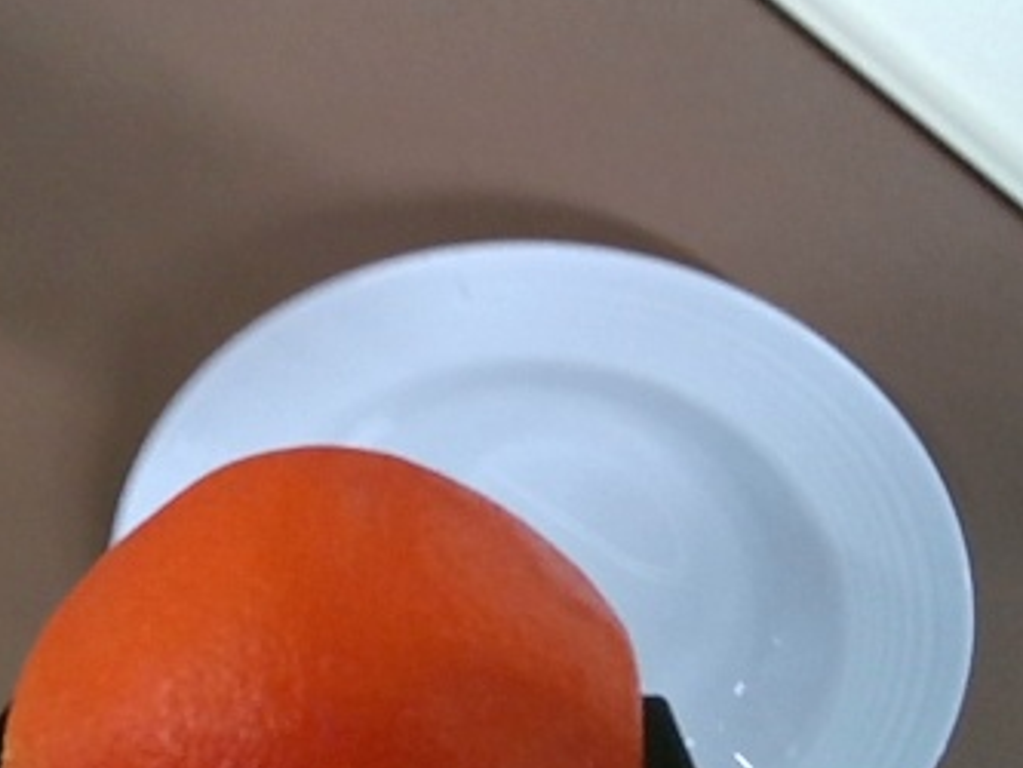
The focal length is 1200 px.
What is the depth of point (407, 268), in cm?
27.0
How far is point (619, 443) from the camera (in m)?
0.301
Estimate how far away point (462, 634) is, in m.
0.128
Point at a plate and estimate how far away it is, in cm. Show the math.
Pixel: (748, 496)
Opposite edges: (247, 328), (968, 665)
Size in pixels = √((968 - 247)² + (665 - 328)²) = 796 px
Physical size ≈ 19.6 cm
Distance from the camera = focal length × physical size / size in pixels = 1200 × 19.6 / 796 = 29.5 cm
